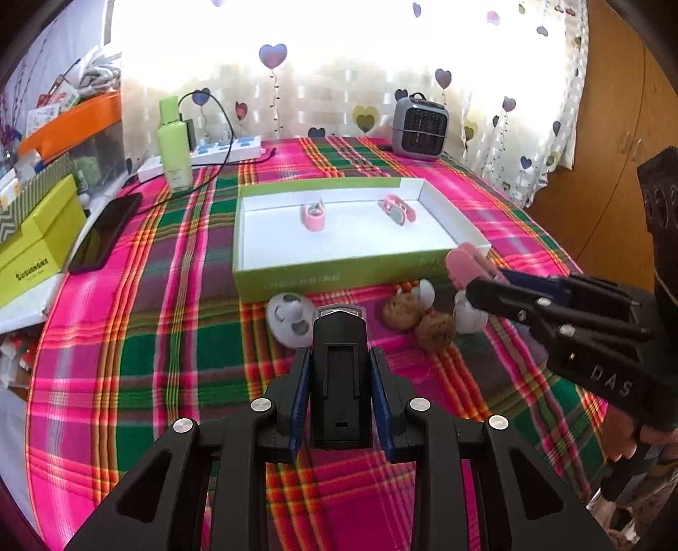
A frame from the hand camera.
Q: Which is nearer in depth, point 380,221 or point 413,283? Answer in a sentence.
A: Of point 380,221 and point 413,283, the camera is closer to point 413,283.
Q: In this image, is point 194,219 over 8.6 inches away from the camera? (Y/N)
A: Y
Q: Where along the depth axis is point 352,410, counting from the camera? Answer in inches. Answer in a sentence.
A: The scene depth at point 352,410 is 3.8 inches.
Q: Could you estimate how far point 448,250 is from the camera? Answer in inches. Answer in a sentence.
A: The scene depth at point 448,250 is 8.5 inches.
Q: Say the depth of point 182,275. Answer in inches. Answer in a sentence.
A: Point 182,275 is at a depth of 8.6 inches.
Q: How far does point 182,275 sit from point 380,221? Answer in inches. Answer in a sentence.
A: The actual distance between point 380,221 and point 182,275 is close to 8.7 inches.
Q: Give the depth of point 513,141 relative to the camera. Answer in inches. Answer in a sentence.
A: By my estimate, point 513,141 is 26.9 inches from the camera.
